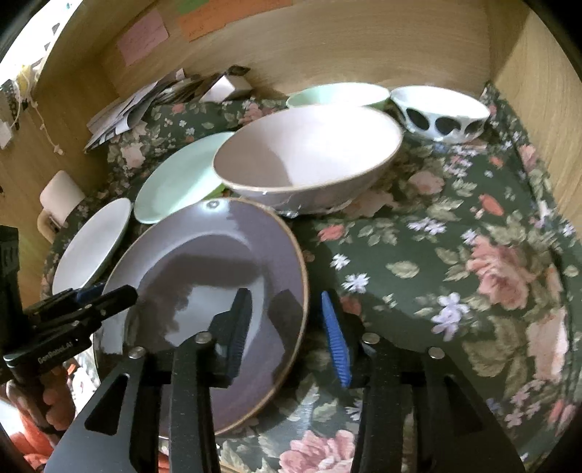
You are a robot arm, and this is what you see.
Which is at less depth: the spot at x=413, y=295 or the spot at x=185, y=186?
The spot at x=413, y=295.
Which is at less depth: the spot at x=313, y=394 or the spot at x=234, y=84?
The spot at x=313, y=394.
From the camera, how far is the spot at x=297, y=254, in cm? A rough figure will do. Don't use digits.
Twelve centimetres.
How long would a straight line from the spot at x=313, y=394 to the spot at x=453, y=251 be, in cm? A rough figure will do. Don't use digits.
Twelve centimetres.
How far does the camera sit from the spot at x=453, y=251, in cm? A rough figure will do. Don't use digits.
Twelve centimetres.
the depth at the spot at x=362, y=313, in cm? A rough figure will do. Don't use digits.
Twelve centimetres.
